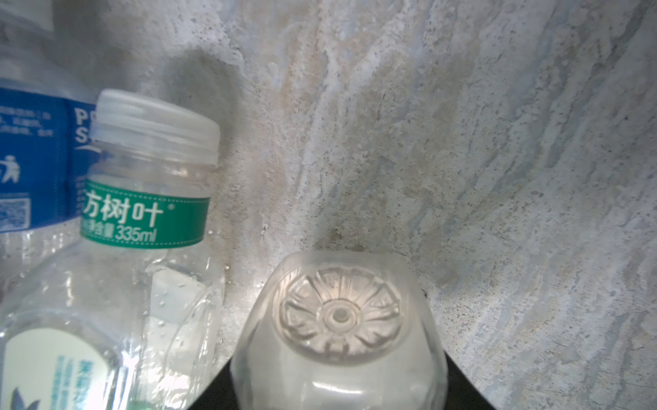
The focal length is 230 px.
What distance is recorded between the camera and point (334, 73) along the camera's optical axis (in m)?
0.106

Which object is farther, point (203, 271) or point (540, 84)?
point (203, 271)

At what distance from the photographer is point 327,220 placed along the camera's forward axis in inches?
4.59

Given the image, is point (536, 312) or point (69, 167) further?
point (536, 312)

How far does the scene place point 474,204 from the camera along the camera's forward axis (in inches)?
4.36

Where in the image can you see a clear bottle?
(339, 319)

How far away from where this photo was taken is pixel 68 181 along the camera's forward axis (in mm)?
86

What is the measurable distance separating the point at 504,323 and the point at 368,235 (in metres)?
0.082

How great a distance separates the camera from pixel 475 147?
10.7 centimetres

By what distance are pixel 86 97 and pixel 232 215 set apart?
8.9 centimetres

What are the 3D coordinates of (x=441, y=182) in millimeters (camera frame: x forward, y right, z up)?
(110, 49, 9)

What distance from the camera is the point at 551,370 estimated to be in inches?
4.79

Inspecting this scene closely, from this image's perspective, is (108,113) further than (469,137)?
No

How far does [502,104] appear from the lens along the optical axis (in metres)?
0.103

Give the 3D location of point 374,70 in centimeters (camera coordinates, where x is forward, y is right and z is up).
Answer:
(10.4, 1.6, 5.5)

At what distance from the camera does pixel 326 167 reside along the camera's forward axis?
113 mm

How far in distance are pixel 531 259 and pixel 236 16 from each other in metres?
0.175

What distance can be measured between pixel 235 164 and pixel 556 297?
17.1 cm
